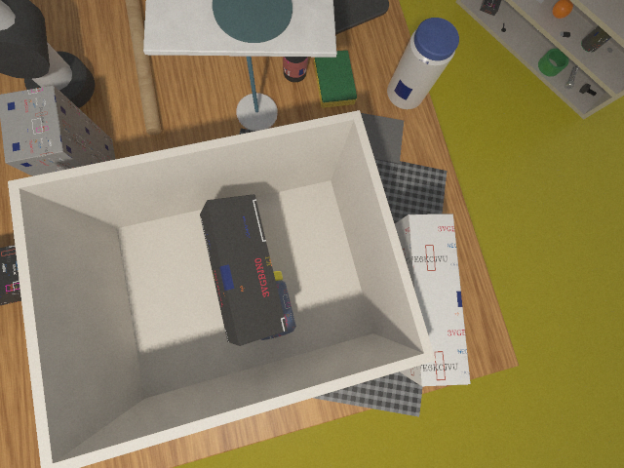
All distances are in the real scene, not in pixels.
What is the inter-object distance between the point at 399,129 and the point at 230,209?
14.98 inches

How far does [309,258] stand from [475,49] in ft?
4.577

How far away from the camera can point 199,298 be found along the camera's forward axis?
0.571m

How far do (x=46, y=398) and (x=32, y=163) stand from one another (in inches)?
11.75

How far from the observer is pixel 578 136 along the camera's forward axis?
56.13 inches

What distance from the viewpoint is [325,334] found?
1.888ft

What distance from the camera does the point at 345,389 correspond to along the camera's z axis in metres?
0.565

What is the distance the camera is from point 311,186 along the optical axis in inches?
24.49

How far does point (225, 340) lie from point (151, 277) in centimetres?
16.3

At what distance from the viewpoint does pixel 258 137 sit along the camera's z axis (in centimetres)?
40.1

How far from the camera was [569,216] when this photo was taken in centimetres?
135.5

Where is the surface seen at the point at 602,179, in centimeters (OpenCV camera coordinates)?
(118.1, -22.0, 139.7)

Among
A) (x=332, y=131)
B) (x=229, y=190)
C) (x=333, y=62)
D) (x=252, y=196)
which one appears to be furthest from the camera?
(x=333, y=62)

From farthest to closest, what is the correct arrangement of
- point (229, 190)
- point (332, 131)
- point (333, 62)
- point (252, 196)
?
1. point (333, 62)
2. point (229, 190)
3. point (252, 196)
4. point (332, 131)

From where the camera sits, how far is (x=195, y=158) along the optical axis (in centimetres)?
40.7

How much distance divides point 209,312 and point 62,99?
37.2 cm

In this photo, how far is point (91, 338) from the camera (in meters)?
0.434

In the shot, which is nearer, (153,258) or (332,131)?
(332,131)

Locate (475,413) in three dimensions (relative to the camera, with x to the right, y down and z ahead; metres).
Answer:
(0.566, 0.624, 1.190)

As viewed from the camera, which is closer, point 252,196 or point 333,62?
point 252,196

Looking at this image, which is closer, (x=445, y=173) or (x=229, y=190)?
(x=229, y=190)

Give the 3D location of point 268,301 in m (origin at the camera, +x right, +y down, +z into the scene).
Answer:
(-0.056, 0.088, 0.446)

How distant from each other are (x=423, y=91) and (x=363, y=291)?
368 millimetres
